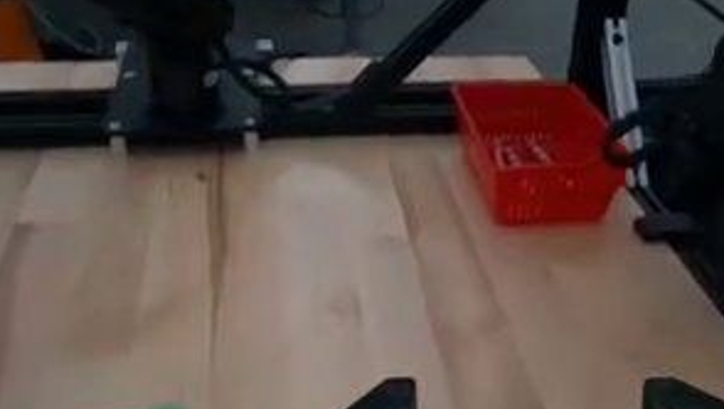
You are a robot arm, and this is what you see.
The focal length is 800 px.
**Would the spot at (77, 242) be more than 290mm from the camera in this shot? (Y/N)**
Y.

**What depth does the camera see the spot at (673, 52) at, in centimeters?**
Approx. 305.1cm.

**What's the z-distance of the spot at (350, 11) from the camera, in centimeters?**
Approx. 298.4cm.

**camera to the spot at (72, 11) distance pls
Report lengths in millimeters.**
Approx. 2738mm.

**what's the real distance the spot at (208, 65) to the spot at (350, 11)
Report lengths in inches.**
Approx. 92.6in.

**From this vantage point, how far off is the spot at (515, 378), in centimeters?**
Approx. 46.3cm.

